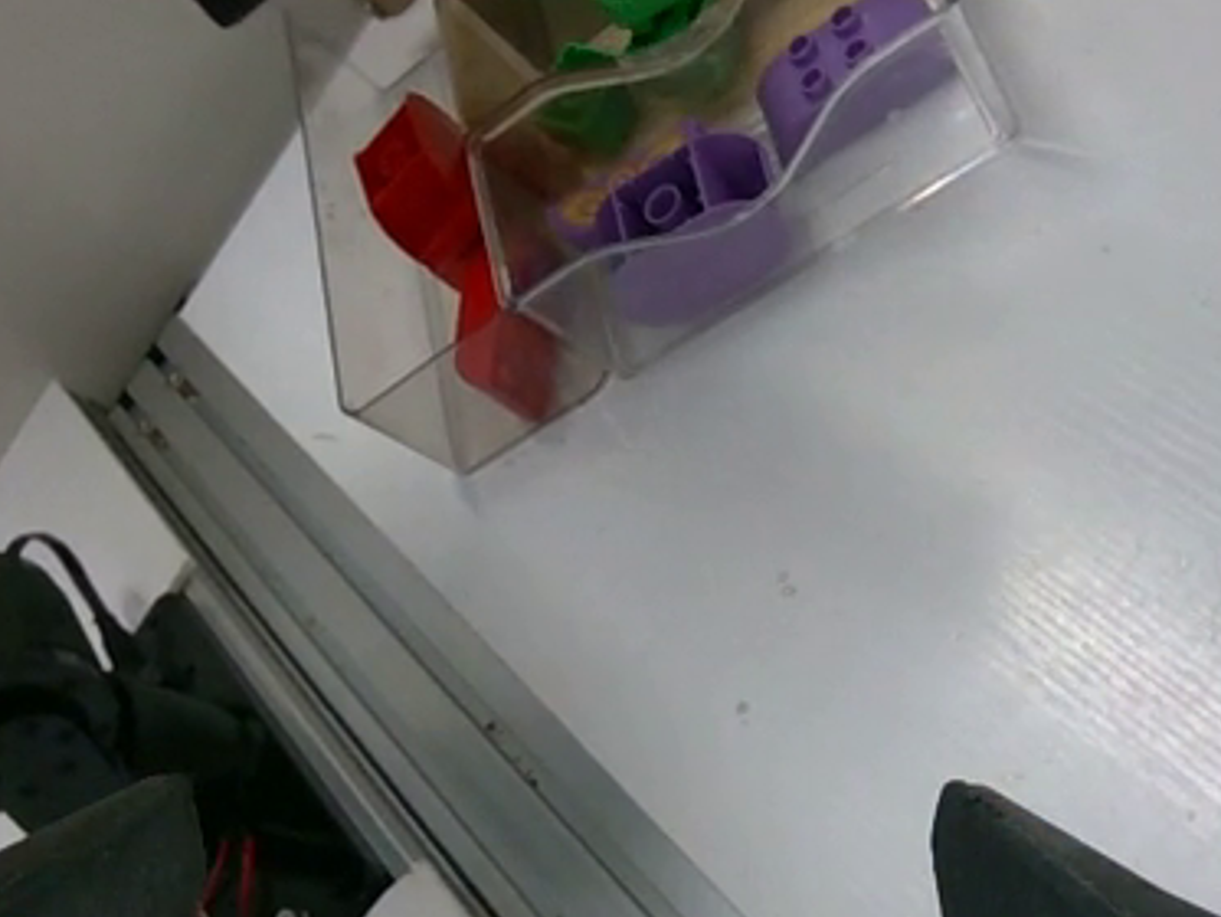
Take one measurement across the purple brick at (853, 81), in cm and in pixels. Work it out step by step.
True span ≈ 3.7 cm
Endpoints: (820, 27), (879, 122)
Apparent span = √((879 − 820)² + (122 − 27)²) = 112 px
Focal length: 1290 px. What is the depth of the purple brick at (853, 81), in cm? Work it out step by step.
Distance = focal length × true span / apparent span = 1290 × 3.7 / 112 = 42.6 cm
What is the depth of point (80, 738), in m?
0.411
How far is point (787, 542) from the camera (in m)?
0.399
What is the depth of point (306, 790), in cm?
49.0
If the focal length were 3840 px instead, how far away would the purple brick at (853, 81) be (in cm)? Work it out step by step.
Distance = focal length × true span / apparent span = 3840 × 3.7 / 112 = 126.9 cm
